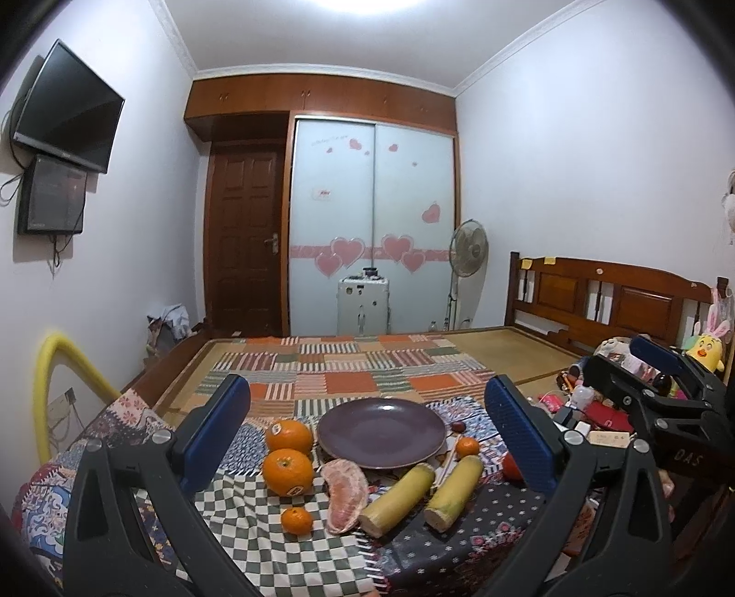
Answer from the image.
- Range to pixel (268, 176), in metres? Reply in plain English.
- About 2.60 meters.
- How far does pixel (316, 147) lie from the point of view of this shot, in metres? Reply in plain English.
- About 2.12 meters.
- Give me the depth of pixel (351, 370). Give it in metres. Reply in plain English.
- Looks like 1.10 meters.
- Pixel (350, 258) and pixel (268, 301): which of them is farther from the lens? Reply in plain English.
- That's pixel (268, 301).
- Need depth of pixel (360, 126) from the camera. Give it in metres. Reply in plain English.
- About 2.16 meters from the camera.
